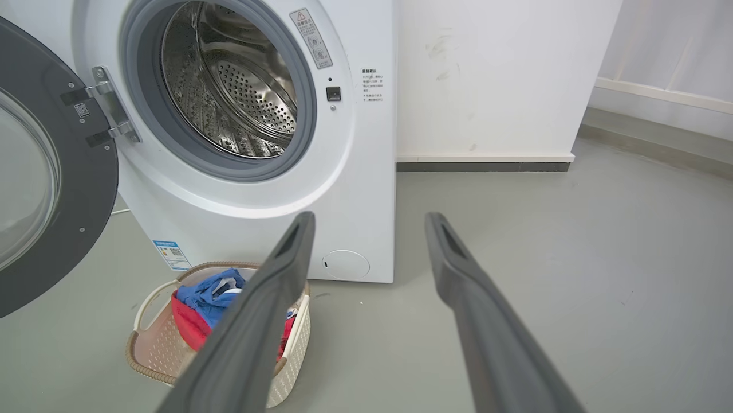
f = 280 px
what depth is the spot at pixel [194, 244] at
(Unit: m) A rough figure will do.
0.68 metres
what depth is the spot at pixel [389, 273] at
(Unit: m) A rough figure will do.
0.67 metres
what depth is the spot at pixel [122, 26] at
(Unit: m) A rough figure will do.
0.42 metres
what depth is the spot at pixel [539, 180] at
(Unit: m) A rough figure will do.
1.04 metres
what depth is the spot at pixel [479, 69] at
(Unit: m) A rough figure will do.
0.90 metres
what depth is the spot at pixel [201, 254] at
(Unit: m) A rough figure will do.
0.70 metres
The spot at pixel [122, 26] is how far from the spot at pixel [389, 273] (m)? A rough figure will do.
0.66 metres
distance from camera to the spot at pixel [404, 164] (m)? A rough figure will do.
1.11 metres
